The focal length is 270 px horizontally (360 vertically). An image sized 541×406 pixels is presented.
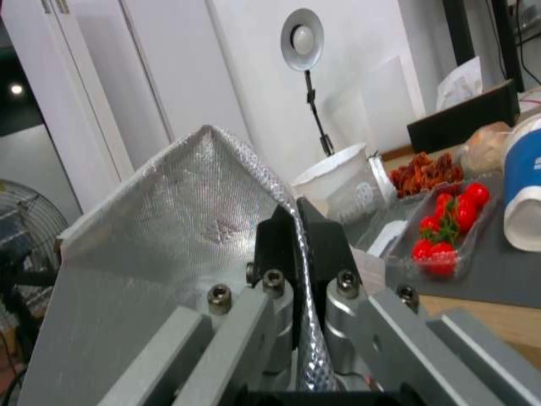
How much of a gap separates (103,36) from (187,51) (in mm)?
336

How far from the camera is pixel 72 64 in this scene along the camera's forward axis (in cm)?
91.4

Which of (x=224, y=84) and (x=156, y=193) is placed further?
(x=224, y=84)

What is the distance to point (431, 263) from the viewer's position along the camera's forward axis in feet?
1.035

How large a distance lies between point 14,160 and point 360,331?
5.100 metres

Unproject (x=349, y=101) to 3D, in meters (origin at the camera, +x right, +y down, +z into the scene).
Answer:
(0.286, -0.281, 1.013)

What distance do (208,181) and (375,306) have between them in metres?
0.116

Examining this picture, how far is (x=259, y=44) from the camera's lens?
1249 millimetres

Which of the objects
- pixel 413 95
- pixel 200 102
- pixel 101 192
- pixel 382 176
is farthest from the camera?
pixel 200 102

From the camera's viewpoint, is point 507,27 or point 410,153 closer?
point 410,153

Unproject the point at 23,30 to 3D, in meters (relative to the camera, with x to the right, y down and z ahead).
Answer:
(-0.914, -0.475, 0.998)

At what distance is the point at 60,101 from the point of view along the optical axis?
1.006 metres

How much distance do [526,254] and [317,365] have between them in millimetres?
317

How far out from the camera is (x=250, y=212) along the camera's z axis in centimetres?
16.4

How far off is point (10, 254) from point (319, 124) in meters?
1.173

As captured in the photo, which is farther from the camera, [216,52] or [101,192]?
[216,52]

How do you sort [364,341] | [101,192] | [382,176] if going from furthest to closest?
[101,192]
[382,176]
[364,341]

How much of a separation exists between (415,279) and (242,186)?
27.5 centimetres

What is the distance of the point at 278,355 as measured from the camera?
0.097 metres

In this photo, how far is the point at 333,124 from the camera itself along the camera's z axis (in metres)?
1.098

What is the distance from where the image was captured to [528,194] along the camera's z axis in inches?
10.63

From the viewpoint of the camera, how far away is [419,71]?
82.7 cm

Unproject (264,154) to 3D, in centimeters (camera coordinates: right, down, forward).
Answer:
(-4.2, -19.6, 147.1)
